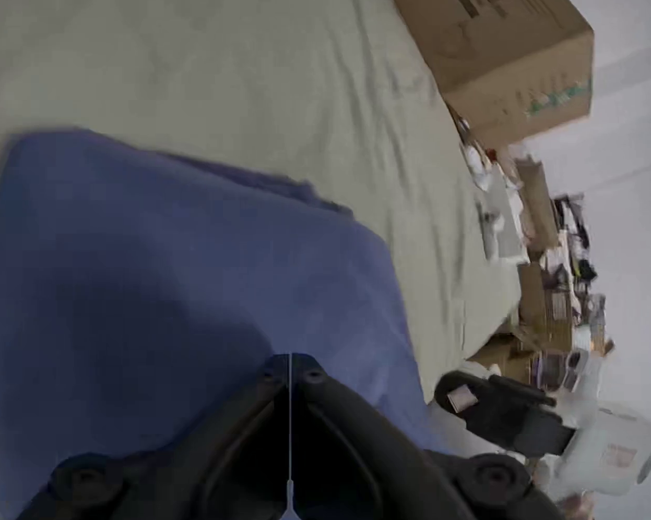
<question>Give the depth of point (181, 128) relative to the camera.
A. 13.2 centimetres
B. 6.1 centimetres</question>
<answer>A. 13.2 centimetres</answer>
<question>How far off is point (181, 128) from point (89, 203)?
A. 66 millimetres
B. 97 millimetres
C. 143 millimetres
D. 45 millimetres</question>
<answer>A. 66 millimetres</answer>
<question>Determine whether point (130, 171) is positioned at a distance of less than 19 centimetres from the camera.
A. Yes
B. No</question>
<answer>A. Yes</answer>
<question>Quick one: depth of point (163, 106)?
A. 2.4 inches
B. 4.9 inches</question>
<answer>B. 4.9 inches</answer>
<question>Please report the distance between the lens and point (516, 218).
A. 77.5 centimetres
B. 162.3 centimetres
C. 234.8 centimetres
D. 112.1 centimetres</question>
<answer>A. 77.5 centimetres</answer>
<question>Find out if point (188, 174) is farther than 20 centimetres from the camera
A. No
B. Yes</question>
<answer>A. No</answer>
